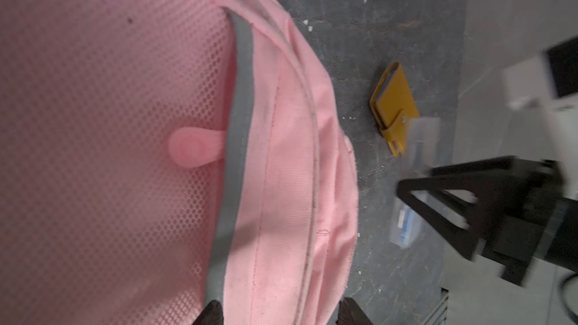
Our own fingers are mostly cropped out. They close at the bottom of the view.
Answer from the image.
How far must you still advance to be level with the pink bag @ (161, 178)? 1.1 centimetres from the fingertips.
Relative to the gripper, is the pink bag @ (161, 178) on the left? yes
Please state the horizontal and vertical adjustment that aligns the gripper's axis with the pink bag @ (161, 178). Move the gripper 4.1 centimetres to the left and 5.5 centimetres up.
